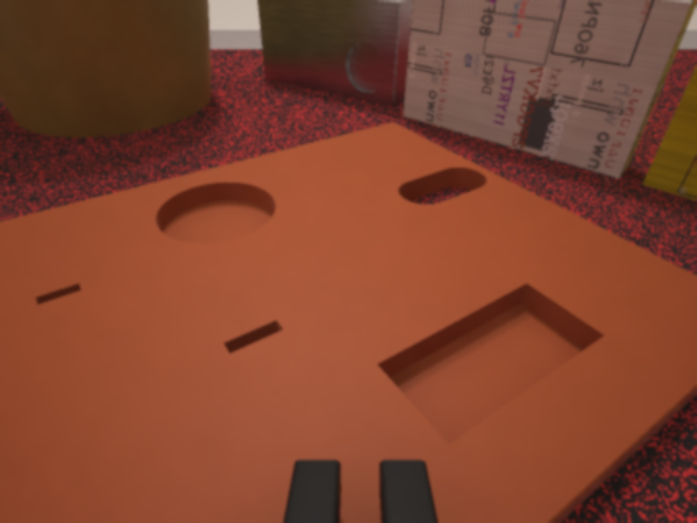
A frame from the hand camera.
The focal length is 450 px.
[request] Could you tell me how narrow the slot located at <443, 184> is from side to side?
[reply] 2.3 cm
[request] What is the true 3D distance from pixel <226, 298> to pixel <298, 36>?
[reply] 26.2 cm
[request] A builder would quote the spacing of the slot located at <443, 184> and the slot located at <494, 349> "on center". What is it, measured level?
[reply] 10.0 cm
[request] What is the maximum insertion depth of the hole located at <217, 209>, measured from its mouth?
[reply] 1.0 cm
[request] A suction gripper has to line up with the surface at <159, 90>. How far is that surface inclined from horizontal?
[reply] 81°
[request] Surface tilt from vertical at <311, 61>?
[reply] 0°
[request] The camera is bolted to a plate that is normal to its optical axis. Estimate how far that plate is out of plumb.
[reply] 38°
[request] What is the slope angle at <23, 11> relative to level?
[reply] 84°
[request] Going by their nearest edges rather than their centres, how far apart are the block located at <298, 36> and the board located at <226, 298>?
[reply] 5.7 cm
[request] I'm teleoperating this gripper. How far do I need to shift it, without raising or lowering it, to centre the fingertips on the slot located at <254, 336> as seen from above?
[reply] 5.6 cm
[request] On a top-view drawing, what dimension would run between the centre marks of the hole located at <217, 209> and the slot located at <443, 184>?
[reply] 10.2 cm
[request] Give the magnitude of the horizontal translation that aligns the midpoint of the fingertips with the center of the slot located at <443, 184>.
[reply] 14.8 cm
